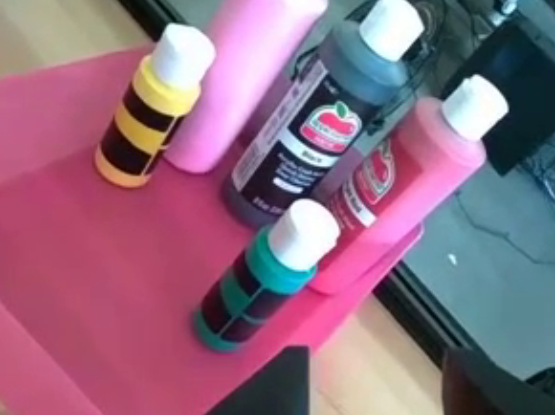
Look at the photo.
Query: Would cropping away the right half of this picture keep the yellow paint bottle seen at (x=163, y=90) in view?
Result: yes
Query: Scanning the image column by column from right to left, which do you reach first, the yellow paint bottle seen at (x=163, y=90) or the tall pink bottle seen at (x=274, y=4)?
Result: the tall pink bottle
